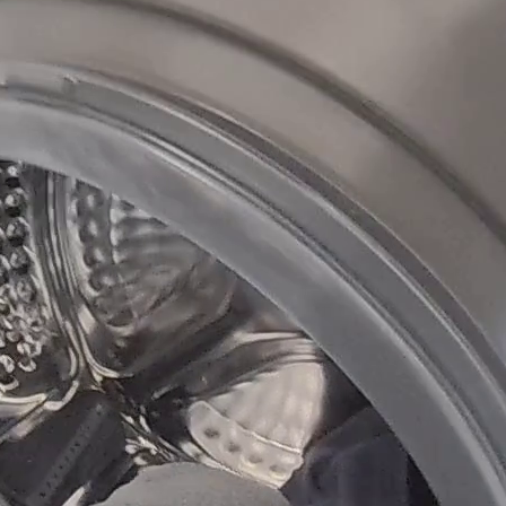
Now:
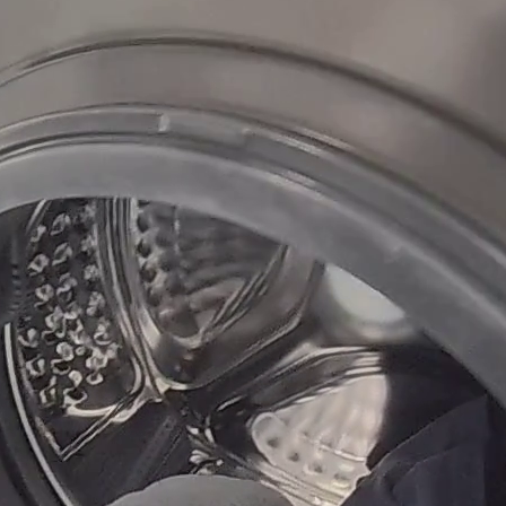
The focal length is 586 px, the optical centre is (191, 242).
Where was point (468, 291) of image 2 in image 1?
[310, 241]
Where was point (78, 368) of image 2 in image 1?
[10, 354]
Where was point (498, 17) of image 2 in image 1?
out of view
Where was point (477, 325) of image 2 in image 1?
[322, 278]
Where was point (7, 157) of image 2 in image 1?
out of view
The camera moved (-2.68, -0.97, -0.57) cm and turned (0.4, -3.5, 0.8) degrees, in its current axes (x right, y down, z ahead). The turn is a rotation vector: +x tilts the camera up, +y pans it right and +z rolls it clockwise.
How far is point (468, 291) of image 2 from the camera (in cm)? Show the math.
In image 1: (310, 241)
Lens distortion: too large to triangulate
Depth ~ 10.9 cm
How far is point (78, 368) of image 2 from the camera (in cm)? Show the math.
In image 1: (10, 354)
Lens distortion: too large to triangulate
Depth ~ 51.8 cm
